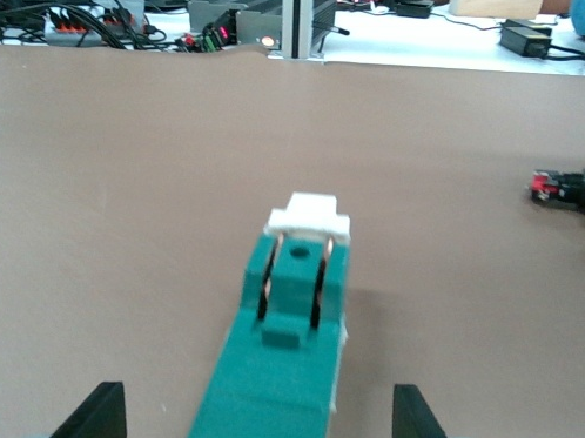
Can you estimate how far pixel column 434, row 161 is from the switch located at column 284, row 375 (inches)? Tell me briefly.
Just about 11.1 in.
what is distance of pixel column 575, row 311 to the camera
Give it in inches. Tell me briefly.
Maybe 9.4 in.
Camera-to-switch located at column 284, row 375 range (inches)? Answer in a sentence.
It's about 6.4 in away.
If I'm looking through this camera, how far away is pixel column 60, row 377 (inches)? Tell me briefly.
7.6 in.
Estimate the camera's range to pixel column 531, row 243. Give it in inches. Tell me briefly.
Approximately 11.5 in.
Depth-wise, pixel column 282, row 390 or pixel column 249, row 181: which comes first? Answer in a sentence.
The nearer one is pixel column 282, row 390.
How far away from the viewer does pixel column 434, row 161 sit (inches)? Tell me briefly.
15.5 in from the camera.
